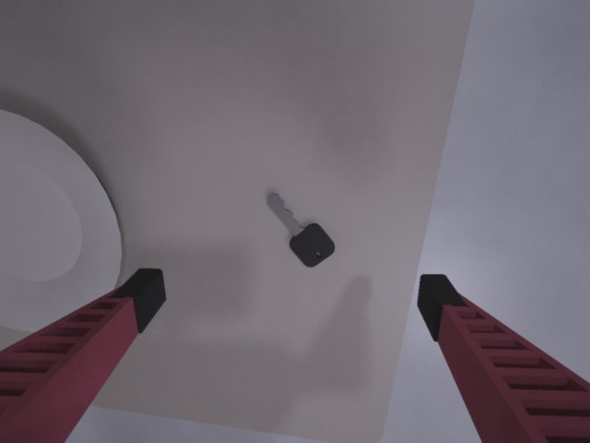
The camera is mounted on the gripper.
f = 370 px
spatial distance the key seen at (303, 236) to the plate seen at (8, 218): 183 millimetres
depth at the key seen at (303, 236): 217 millimetres
the plate seen at (8, 218) camera depth: 233 millimetres
